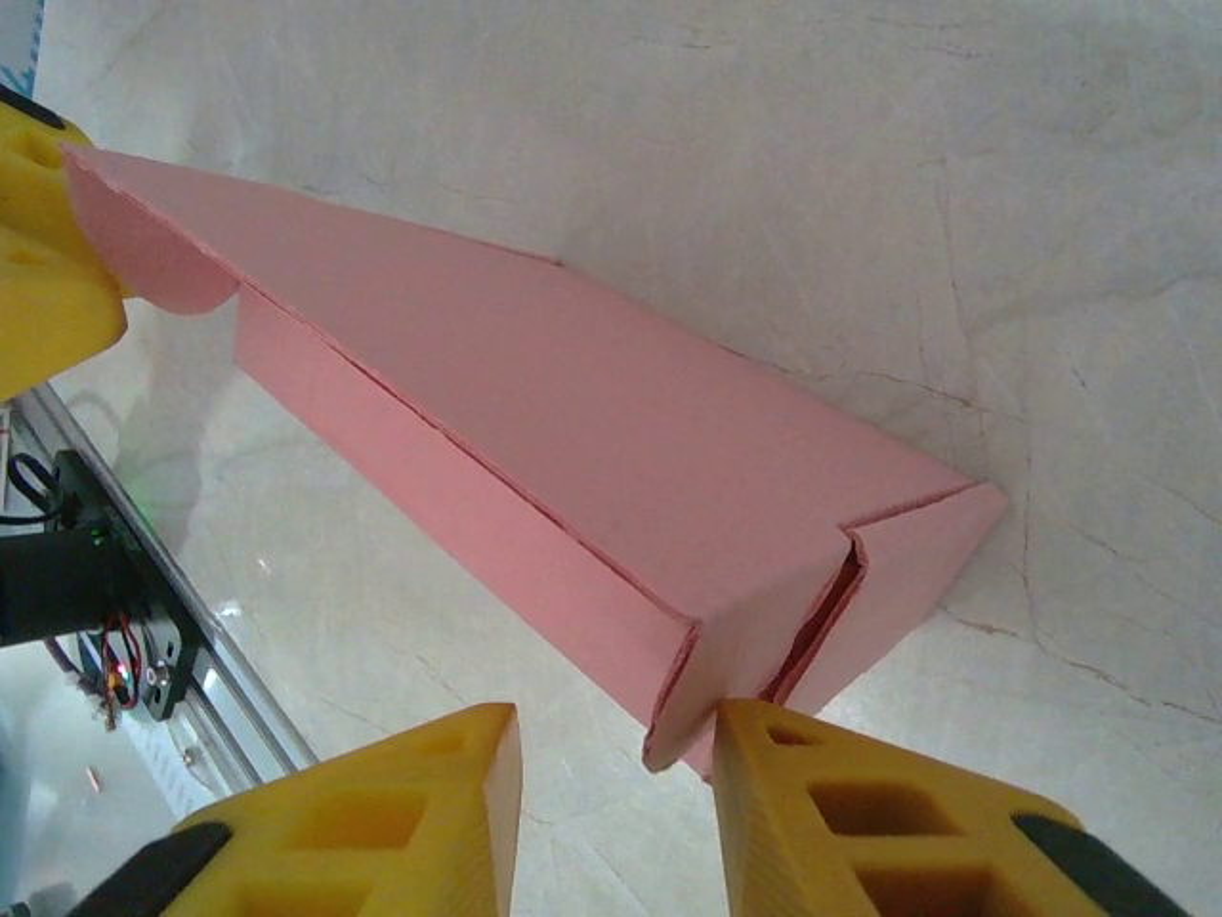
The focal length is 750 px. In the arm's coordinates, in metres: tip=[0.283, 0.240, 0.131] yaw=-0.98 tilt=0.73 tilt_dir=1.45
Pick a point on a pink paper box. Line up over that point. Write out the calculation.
Pink paper box: at (711, 535)
Where the gripper would land: (876, 589)
Gap right in the image ≈ 0.016 m, after correcting for the viewing angle (in raw pixels, the point is left of the landing spot)
Gap up in the image ≈ 0.027 m
Image right, in the arm's axes = (cos(yaw), sin(yaw)) = (cos(-0.98), sin(-0.98)) = (0.557, -0.830)
Image up, in the arm's axes = (-sin(yaw), cos(yaw)) = (0.830, 0.557)
Move = gap right · image right + gap up · image up = 0.016 · (0.557, -0.830) + 0.027 · (0.830, 0.557) = (0.031, 0.002) m
Goal = tip + move = (0.283, 0.240) + (0.031, 0.002) = (0.314, 0.242) m
Length of the move = √(0.031² + 0.002²) = 0.031 m
Lined up before the move (within 0.02 m)? 0.031 ≥ 0.02, so no
